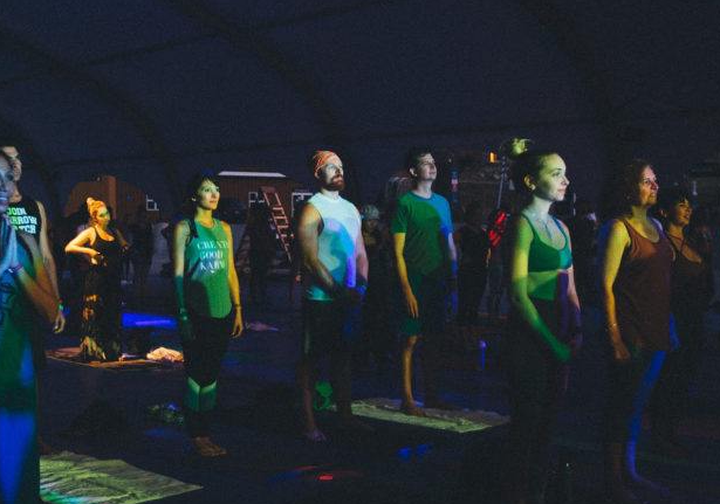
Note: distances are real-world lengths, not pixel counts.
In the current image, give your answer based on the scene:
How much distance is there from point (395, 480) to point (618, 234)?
208 cm

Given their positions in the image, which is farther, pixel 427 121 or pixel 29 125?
pixel 29 125

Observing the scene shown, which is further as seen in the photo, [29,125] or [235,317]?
[29,125]

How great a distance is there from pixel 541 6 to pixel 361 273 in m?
5.43

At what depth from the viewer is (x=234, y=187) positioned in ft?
124

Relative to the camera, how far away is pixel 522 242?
13.8 feet

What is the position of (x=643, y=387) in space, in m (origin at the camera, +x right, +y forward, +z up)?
(1.60, 4.88, -0.77)

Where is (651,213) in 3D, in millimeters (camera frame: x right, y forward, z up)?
(2599, 7807, 338)

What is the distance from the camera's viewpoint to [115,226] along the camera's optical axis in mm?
10174

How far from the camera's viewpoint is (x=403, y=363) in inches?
284

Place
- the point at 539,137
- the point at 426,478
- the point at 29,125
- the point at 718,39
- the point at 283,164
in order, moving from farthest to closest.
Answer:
1. the point at 29,125
2. the point at 283,164
3. the point at 539,137
4. the point at 718,39
5. the point at 426,478

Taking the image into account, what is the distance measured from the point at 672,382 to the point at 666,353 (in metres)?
1.35

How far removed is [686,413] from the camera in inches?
307

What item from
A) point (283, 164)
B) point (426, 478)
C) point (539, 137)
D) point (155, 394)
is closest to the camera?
point (426, 478)

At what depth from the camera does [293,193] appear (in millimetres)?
39696

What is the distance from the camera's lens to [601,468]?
5821 millimetres

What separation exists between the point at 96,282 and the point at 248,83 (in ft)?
17.2

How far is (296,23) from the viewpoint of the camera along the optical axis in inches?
477

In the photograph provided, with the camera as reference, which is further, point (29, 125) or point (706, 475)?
point (29, 125)

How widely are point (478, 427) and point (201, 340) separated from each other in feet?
8.41

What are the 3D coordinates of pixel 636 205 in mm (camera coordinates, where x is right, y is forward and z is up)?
(1507, 4772, 252)

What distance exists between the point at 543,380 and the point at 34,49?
13.2 metres

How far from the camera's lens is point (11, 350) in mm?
3223
